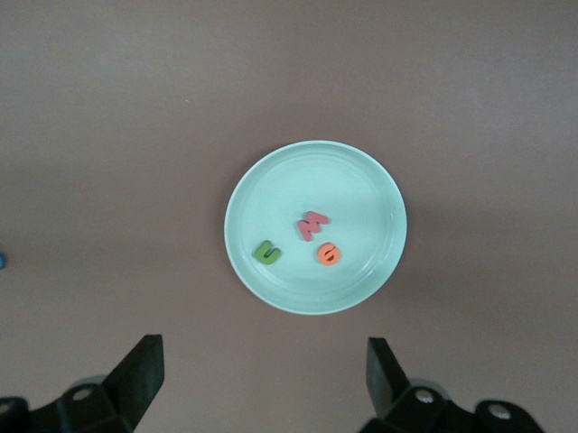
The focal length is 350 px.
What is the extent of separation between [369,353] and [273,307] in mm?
300

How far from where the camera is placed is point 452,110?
0.372 m

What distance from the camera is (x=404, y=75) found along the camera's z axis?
1.189ft

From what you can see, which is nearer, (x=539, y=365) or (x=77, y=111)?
(x=77, y=111)

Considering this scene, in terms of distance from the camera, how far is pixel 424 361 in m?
0.452

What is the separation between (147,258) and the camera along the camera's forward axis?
0.412 meters

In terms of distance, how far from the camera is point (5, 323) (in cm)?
43.2

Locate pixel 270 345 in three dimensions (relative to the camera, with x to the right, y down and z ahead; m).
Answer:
(-0.027, 0.162, 0.444)

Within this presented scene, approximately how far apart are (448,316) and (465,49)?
30.8cm

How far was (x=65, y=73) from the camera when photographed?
14.06 inches

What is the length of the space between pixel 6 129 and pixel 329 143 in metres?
0.344

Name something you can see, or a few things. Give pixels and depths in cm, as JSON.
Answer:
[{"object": "plate", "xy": [298, 180], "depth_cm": 38.5}]

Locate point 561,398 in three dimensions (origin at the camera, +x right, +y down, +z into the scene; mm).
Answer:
(364, 244, 469)

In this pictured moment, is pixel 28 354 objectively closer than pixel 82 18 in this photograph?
No

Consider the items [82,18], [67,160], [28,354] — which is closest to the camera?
[82,18]

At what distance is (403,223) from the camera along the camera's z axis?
1.244ft

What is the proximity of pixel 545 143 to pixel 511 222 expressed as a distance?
9.3 cm

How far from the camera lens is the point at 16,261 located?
41.0 centimetres
